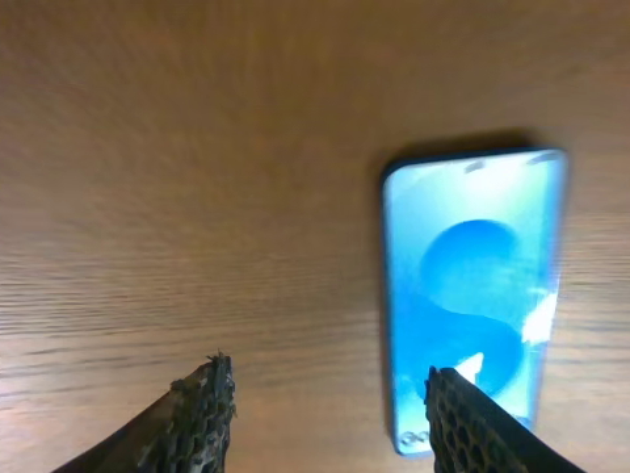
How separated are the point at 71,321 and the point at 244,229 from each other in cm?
8.4

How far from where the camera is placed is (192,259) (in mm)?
180

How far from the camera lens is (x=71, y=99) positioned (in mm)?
155

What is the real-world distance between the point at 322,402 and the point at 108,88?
0.546 feet

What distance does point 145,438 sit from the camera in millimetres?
65

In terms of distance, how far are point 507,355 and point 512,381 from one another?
1.8 centimetres

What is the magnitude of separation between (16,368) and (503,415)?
8.01 inches

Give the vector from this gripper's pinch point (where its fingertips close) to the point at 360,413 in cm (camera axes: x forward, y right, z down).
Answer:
(12.3, 1.9, 5.7)

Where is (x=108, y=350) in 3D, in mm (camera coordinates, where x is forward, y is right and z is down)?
(192, -91, 50)

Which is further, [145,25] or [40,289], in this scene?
[40,289]

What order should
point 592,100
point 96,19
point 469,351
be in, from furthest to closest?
point 469,351, point 592,100, point 96,19

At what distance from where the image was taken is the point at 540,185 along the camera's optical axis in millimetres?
172

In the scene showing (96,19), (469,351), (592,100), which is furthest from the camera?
(469,351)

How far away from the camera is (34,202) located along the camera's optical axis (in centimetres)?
16.6

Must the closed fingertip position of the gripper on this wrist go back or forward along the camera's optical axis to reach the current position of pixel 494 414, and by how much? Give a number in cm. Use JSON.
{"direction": "back", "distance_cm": 2.3}

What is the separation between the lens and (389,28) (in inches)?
6.08

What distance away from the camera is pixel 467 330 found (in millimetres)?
197

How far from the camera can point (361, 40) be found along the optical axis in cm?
15.5

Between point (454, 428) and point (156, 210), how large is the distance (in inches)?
5.28

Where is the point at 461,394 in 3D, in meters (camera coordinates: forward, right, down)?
(0.085, 0.030, 0.032)

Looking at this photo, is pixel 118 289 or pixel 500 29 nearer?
pixel 500 29

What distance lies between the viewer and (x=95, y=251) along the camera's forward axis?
0.575 feet

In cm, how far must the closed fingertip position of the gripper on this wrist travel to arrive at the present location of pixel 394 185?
9.5

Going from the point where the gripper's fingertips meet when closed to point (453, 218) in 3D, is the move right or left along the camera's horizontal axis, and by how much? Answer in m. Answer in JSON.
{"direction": "right", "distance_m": 0.054}

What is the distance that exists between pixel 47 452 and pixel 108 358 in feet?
0.207

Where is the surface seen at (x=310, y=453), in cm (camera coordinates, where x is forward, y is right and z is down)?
(22.5, -0.2, 11.5)
